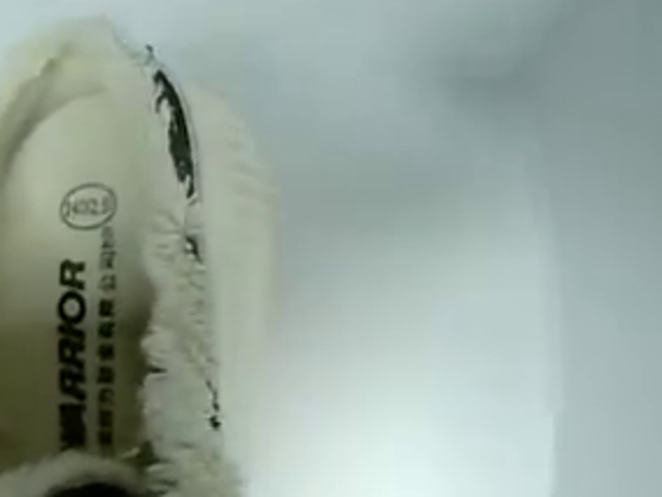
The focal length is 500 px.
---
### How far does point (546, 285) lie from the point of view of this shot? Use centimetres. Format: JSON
{"answer_cm": 22.5}

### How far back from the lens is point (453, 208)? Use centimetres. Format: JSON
{"answer_cm": 22.6}

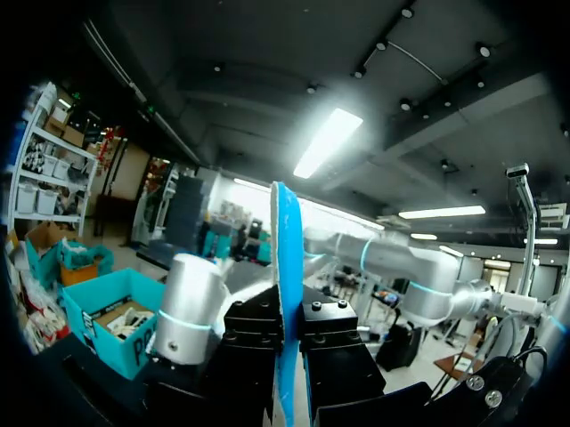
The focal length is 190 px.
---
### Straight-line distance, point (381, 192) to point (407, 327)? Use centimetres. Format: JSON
{"answer_cm": 318.0}

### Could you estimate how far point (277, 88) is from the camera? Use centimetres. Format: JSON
{"answer_cm": 213.6}

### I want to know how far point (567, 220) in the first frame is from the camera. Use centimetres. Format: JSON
{"answer_cm": 22.6}

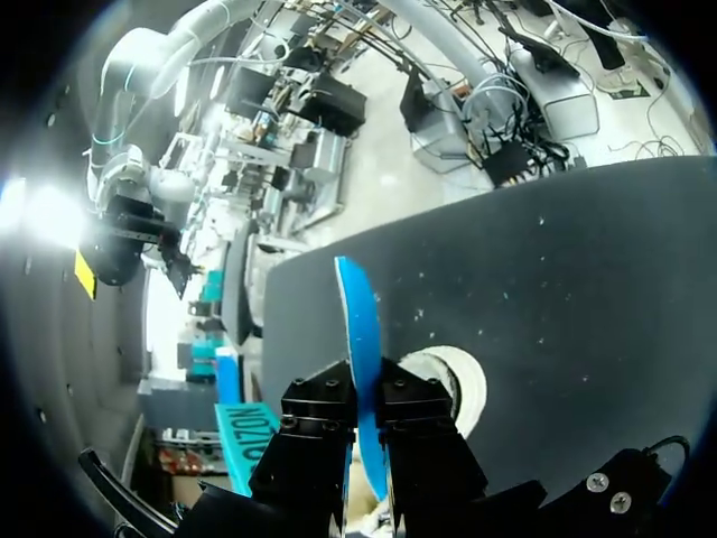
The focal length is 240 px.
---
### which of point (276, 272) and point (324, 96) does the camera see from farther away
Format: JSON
{"answer": "point (324, 96)"}

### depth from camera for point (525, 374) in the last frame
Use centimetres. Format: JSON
{"answer_cm": 13.4}

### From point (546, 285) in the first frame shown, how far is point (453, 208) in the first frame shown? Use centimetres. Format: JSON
{"answer_cm": 5.9}

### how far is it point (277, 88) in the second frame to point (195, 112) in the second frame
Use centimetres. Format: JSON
{"answer_cm": 195.8}

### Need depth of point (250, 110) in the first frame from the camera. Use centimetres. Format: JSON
{"answer_cm": 22.5}

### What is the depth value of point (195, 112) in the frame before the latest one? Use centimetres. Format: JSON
{"answer_cm": 299.5}

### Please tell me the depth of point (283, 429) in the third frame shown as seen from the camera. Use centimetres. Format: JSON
{"answer_cm": 6.6}

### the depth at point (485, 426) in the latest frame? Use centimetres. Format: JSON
{"answer_cm": 14.7}

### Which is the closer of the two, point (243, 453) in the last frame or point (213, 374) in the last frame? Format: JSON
{"answer": "point (243, 453) in the last frame"}

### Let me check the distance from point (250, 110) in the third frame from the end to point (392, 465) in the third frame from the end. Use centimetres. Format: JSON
{"answer_cm": 17.5}

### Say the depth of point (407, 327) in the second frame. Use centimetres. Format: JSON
{"answer_cm": 146.1}

